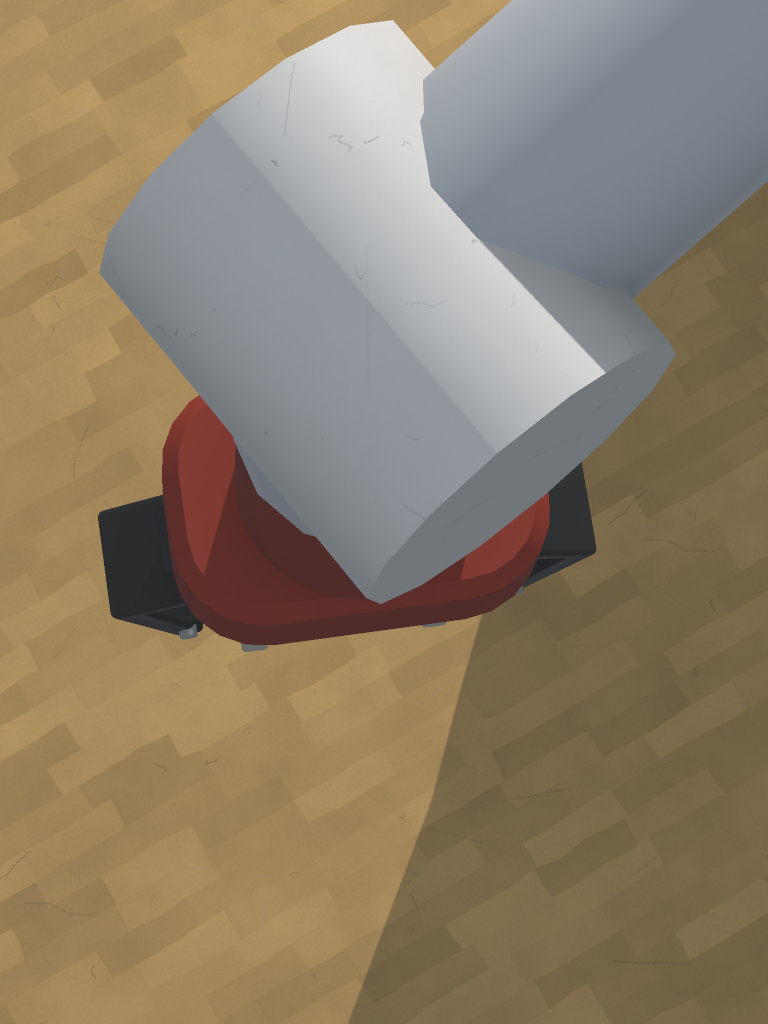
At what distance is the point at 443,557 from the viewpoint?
0.61 meters

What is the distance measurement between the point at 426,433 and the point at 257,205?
52 mm

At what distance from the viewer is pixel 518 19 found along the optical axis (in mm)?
576

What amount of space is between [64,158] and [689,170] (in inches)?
27.63

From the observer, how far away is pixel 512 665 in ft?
3.92

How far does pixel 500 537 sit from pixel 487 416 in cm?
16.3

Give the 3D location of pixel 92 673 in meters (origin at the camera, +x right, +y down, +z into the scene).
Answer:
(-0.111, 0.062, 1.195)

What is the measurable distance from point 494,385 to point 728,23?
77 millimetres

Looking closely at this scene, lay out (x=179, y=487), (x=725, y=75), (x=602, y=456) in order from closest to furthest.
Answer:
(x=725, y=75), (x=179, y=487), (x=602, y=456)

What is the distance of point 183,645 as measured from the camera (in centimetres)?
119.7

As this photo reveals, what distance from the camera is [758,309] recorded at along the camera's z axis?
1.23 m

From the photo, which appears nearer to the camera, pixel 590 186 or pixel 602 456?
pixel 590 186

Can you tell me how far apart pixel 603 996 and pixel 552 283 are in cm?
64.2

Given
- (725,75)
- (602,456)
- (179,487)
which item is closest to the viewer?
(725,75)

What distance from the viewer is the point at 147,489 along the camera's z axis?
121.1 centimetres

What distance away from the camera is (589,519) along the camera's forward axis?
2.516 ft

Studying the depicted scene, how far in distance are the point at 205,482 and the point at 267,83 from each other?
16.4 centimetres

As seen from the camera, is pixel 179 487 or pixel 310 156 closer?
pixel 310 156

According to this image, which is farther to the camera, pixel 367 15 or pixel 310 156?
pixel 367 15

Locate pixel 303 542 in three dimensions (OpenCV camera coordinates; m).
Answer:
(-0.017, 0.007, 0.671)

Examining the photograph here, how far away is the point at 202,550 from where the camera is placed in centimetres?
71.2

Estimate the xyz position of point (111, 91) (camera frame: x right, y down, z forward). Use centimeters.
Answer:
(-10.9, -16.8, 124.9)

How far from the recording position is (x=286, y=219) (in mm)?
564
